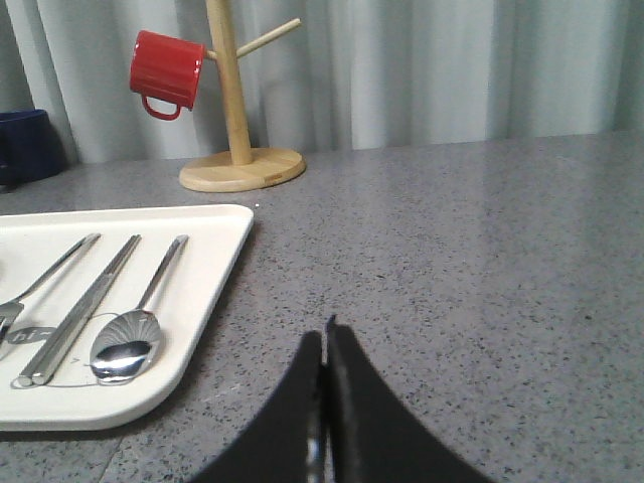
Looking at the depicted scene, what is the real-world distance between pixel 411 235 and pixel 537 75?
357 millimetres

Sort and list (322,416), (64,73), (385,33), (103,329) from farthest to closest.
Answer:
1. (64,73)
2. (385,33)
3. (103,329)
4. (322,416)

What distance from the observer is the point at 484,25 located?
1.939 ft

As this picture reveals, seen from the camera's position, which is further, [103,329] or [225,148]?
[225,148]

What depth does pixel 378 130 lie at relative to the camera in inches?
25.62

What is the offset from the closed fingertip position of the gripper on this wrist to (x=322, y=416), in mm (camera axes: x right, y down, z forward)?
(-2, 0, -30)

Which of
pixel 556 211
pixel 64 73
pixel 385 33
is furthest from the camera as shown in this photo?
pixel 64 73

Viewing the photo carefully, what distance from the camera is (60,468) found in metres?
0.213

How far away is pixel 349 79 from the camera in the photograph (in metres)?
0.631

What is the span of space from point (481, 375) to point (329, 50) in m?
0.489

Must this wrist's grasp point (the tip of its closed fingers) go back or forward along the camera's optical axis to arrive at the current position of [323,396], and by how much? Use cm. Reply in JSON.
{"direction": "back", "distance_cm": 2.8}

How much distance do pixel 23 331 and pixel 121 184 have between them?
1.003 ft

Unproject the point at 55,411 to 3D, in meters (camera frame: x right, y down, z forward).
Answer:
(-0.127, 0.088, 0.242)

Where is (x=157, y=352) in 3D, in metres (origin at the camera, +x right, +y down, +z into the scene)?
(-0.091, 0.069, 0.281)

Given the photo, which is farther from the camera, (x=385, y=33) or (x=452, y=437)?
(x=385, y=33)

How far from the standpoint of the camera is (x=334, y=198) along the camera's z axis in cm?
49.3

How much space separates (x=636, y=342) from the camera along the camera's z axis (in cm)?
25.8

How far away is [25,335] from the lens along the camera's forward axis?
308 mm

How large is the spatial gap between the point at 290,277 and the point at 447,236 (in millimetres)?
131

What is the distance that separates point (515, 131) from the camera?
65.0 centimetres

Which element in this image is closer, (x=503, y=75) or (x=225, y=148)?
(x=503, y=75)

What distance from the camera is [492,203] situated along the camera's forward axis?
44.8 centimetres

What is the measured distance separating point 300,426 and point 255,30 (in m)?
0.612

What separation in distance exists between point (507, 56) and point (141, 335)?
1.772 ft

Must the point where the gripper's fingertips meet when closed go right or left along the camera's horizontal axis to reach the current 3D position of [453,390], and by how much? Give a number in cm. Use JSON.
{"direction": "right", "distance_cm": 6.1}

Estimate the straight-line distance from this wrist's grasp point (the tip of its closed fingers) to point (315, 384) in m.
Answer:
0.030

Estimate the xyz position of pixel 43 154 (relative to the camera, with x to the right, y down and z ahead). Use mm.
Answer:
(-351, -96, 638)
